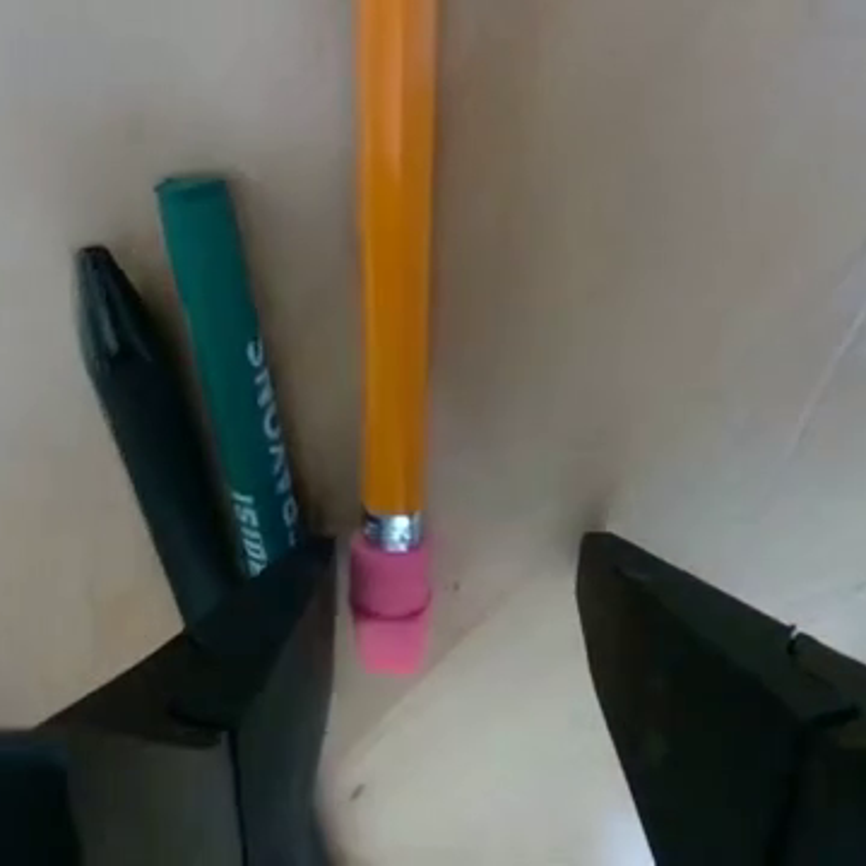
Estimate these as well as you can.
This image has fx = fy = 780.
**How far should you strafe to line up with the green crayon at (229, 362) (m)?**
That's 0.028 m to the left.

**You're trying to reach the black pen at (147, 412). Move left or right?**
Left, no doubt.

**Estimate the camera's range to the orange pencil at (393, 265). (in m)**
Depth: 0.085 m.

